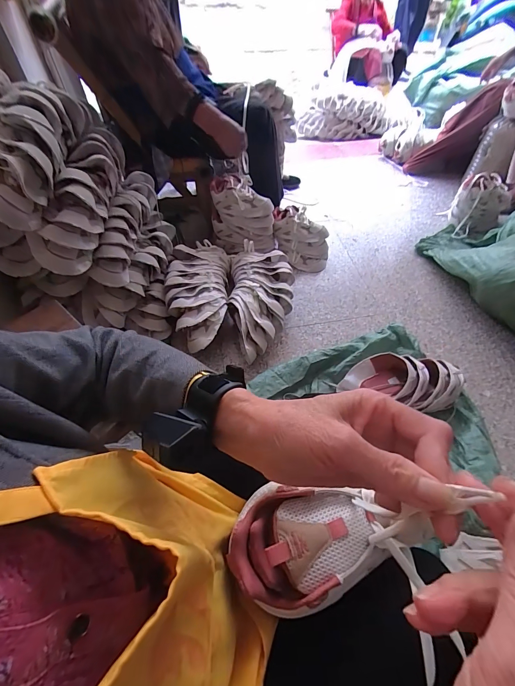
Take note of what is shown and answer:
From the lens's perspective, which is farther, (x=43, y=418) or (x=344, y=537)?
(x=344, y=537)

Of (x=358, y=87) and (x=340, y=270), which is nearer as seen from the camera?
(x=340, y=270)

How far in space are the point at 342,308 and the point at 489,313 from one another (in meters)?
0.46

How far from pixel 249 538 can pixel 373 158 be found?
1595 mm

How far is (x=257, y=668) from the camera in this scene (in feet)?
0.91

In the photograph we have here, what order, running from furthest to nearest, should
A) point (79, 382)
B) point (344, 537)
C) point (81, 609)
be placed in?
point (344, 537)
point (79, 382)
point (81, 609)

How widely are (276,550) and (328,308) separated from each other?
2.700 feet

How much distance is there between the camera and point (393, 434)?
19.4 centimetres

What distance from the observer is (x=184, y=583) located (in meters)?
0.23

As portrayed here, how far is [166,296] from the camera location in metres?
0.89

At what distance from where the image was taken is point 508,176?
114.7 cm

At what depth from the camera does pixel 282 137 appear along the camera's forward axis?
102.3 cm

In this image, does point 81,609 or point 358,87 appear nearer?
point 81,609

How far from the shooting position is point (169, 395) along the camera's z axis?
0.26 meters

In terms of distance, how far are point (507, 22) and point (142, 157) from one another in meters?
2.16

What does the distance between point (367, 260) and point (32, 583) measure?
3.868ft

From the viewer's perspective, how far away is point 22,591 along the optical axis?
6.81 inches

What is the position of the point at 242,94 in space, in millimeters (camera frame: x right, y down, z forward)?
(-46, -734, 914)

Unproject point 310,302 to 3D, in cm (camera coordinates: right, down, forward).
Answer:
(17.8, -13.7, 103.6)

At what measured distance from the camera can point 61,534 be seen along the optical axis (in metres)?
0.20

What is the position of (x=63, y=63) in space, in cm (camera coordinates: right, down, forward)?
(-52.1, -75.1, 83.1)

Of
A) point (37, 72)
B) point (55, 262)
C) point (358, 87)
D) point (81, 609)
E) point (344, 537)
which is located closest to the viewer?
point (81, 609)

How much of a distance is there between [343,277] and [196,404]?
0.97 meters
